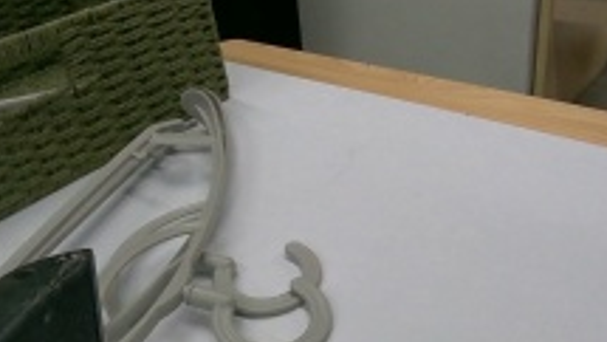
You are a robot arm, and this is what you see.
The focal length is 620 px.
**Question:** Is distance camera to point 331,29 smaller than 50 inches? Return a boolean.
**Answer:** False

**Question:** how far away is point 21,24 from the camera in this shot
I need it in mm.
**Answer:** Depth: 696 millimetres.

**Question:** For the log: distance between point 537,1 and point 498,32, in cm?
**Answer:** That's roughly 11.9 centimetres.

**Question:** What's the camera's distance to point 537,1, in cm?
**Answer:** Its depth is about 146.8 centimetres.

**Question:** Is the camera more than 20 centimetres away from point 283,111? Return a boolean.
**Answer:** True

